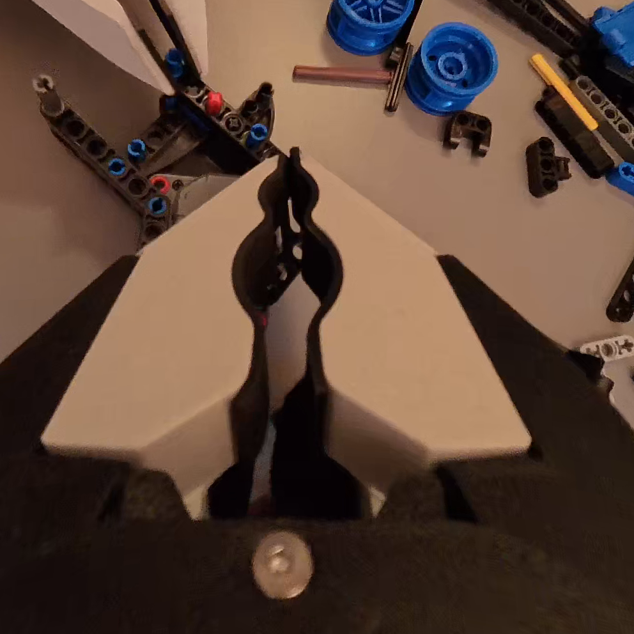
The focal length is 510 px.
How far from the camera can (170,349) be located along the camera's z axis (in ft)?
0.256

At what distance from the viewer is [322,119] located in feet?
0.629

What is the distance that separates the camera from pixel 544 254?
0.672 feet

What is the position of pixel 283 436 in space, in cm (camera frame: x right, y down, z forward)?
(-1.2, 3.6, 18.3)

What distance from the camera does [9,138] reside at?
170mm

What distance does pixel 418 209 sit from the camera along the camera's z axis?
197 millimetres

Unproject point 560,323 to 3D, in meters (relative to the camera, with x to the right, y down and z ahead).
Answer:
(0.091, -0.001, 0.204)

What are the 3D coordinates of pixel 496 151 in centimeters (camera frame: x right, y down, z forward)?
(7.3, -6.9, 20.4)

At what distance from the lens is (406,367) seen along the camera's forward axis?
78 mm

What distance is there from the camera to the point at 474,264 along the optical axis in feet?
0.655

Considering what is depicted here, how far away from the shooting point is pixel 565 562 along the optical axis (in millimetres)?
62

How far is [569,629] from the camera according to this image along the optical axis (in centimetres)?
5.4
